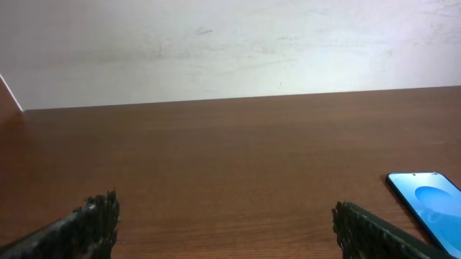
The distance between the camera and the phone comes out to 30.2 centimetres.
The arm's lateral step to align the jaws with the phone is 26.0 centimetres right.
